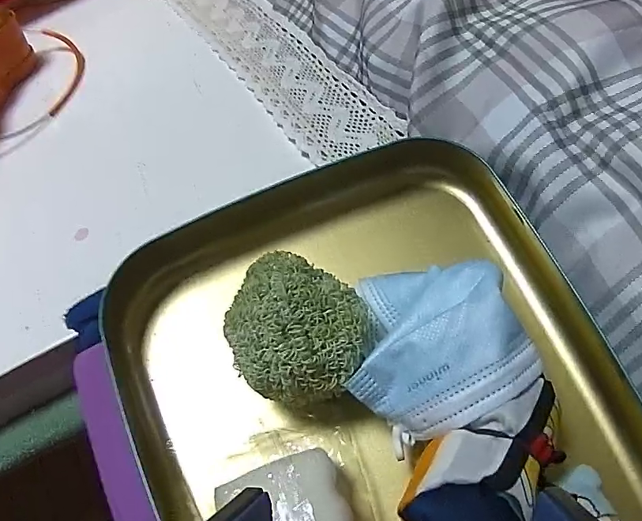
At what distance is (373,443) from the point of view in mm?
244

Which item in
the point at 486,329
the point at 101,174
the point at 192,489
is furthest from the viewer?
the point at 101,174

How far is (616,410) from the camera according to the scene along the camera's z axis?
22.9cm

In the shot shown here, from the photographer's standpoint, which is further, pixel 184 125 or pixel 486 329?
pixel 184 125

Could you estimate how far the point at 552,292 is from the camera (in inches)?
10.06

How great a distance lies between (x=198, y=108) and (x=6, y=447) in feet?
0.87

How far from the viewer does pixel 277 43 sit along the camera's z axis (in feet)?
1.41

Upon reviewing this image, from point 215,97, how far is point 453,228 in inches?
8.60

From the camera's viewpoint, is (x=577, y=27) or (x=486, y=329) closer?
(x=486, y=329)

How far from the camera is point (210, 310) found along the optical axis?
0.29 meters

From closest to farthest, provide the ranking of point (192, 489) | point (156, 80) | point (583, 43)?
point (192, 489) → point (583, 43) → point (156, 80)

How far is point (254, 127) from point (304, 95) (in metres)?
0.04

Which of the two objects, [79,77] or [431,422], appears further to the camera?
[79,77]

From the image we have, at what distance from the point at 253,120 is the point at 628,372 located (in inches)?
11.21

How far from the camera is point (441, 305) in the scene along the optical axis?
0.743 feet

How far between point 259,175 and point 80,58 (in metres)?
0.25

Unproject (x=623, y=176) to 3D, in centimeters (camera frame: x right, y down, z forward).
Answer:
(13.4, -4.2, 24.0)

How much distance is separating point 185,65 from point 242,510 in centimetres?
40.3

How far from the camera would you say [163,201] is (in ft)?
1.20

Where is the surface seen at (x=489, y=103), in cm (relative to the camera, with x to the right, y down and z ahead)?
(8.2, -8.2, 28.4)

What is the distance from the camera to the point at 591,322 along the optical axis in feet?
0.77

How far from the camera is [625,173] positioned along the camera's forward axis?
0.784 ft

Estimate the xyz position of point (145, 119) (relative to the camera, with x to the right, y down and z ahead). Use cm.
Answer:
(-13.0, -10.6, 41.6)
